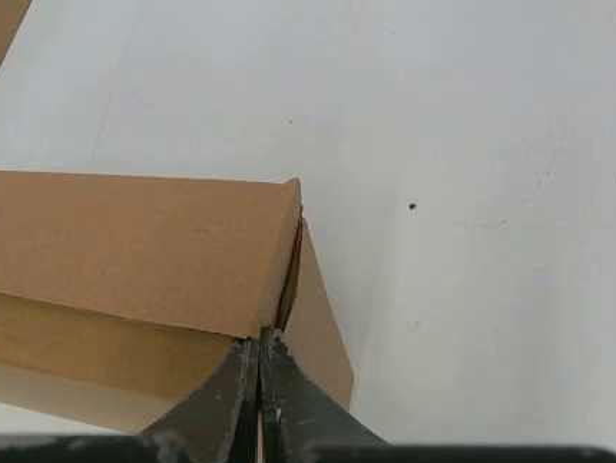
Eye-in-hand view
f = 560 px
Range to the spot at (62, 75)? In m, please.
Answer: Roughly 0.485 meters.
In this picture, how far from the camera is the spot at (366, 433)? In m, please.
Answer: I'd estimate 0.081 meters.
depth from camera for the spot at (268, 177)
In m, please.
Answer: About 0.399 meters.
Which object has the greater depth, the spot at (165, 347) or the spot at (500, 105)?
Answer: The spot at (500, 105), by depth.
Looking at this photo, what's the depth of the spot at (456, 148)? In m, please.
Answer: Approximately 0.386 meters.
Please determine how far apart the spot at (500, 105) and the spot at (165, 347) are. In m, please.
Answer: Just about 0.322 meters.
